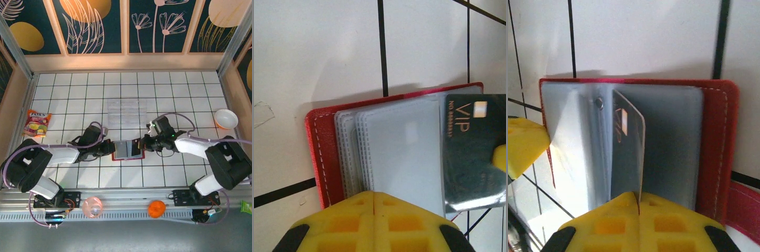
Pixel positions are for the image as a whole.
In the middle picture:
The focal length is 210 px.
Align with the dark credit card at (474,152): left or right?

Going by the photo, right.

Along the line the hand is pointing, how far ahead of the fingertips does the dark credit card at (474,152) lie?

5.4 cm.

